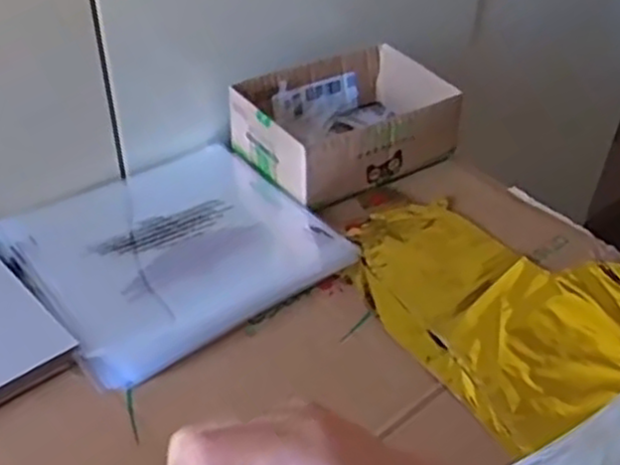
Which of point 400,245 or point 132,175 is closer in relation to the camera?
point 400,245

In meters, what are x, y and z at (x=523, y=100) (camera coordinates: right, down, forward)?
(0.369, -0.229, 1.280)

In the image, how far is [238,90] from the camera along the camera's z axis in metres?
0.70

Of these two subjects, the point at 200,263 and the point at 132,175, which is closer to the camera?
the point at 200,263

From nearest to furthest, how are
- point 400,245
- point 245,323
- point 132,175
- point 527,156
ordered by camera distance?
point 245,323
point 400,245
point 132,175
point 527,156

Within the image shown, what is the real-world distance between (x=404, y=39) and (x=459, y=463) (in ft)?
1.86

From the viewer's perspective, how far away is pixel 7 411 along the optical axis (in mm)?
512

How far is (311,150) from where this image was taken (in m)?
0.63

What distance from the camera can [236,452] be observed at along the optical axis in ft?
0.78

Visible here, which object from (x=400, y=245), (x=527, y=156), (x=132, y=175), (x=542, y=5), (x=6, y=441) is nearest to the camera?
(x=6, y=441)

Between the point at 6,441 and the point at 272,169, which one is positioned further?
the point at 272,169

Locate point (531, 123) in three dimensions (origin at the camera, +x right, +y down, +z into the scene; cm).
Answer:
(39.1, -19.3, 130.3)

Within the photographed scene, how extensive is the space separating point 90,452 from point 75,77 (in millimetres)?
348

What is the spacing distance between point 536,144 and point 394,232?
30.25 inches

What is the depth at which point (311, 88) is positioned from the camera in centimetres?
75.5

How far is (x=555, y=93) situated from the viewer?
4.105 ft

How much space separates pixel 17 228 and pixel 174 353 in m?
0.19

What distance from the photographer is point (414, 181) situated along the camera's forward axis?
704 mm

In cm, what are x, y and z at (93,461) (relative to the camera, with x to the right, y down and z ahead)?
(-13.4, 14.3, 48.5)

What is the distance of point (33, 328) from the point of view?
0.55 m

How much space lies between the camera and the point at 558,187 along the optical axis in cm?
137.9

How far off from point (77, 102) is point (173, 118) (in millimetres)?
95

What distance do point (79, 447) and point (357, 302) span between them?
0.22 m
